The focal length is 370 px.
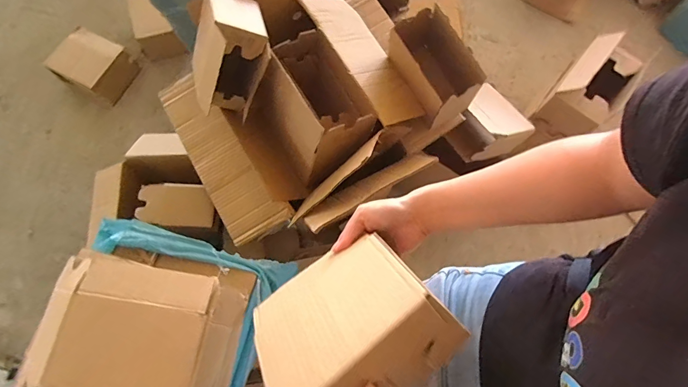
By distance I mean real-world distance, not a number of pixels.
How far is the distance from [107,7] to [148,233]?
1.020 m

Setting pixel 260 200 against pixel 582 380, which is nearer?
pixel 582 380

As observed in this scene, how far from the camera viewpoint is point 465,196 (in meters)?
0.398

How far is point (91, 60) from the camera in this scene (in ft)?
3.613

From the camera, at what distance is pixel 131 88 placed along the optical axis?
46.41 inches

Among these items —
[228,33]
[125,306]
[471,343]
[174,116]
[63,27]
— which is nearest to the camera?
[471,343]

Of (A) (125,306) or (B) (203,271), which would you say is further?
(B) (203,271)

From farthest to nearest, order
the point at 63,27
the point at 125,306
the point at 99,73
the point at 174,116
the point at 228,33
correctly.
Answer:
the point at 63,27, the point at 99,73, the point at 174,116, the point at 228,33, the point at 125,306

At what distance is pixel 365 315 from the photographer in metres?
0.341

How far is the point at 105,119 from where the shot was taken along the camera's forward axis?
3.850ft

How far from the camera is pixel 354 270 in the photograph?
0.392m

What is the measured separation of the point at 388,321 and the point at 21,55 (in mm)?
1538

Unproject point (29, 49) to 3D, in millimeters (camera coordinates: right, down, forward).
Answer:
(-1051, -480, 1233)

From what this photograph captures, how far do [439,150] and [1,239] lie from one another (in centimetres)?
123.2

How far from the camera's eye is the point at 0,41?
1.223m

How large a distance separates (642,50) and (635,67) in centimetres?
55.3

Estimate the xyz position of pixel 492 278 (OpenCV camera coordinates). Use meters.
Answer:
(0.181, 0.103, 0.447)

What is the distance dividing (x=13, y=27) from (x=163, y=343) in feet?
4.554

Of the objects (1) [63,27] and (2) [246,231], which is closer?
(2) [246,231]

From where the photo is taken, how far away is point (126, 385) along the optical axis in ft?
1.477

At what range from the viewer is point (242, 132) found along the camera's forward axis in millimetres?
759

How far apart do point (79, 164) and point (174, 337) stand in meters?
0.923

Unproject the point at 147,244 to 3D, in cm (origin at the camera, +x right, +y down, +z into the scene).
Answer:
(-34.3, 8.8, 64.4)
